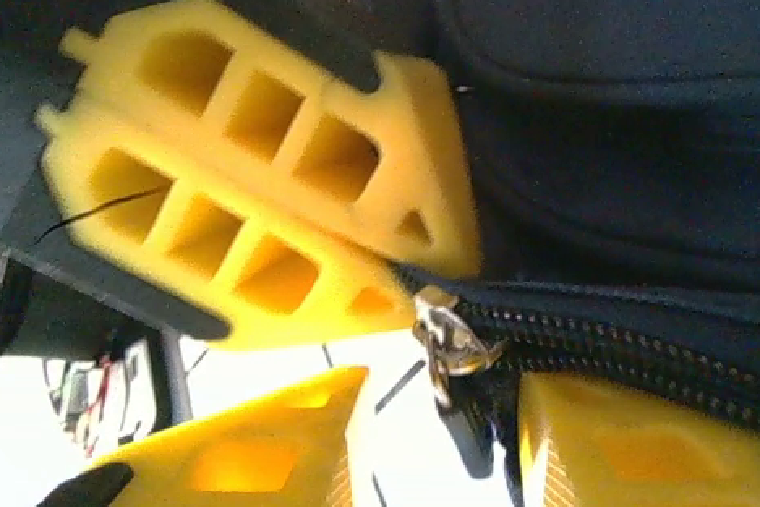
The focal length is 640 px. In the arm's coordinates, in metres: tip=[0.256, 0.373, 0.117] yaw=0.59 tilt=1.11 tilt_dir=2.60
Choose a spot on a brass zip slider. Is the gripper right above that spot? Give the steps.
Brass zip slider: at (456, 355)
Where the gripper would land: (443, 396)
Offset right in the image: about 0.006 m
Offset up in the image: about 0.004 m
Image right, in the arm's axes = (cos(yaw), sin(yaw)) = (cos(0.59), sin(0.59)) = (0.831, 0.556)
Image up, in the arm's axes = (-sin(yaw), cos(yaw)) = (-0.556, 0.831)
Move = offset right * image right + offset up * image up = 0.006 * (0.831, 0.556) + 0.004 * (-0.556, 0.831) = (0.003, 0.007) m
Target = tip + move = (0.256, 0.373) + (0.003, 0.007) = (0.259, 0.380) m
Distance to move = sqrt(0.003^2 + 0.007^2) = 0.008 m
Lined up (within 0.02 m)? 0.008 < 0.02, so yes
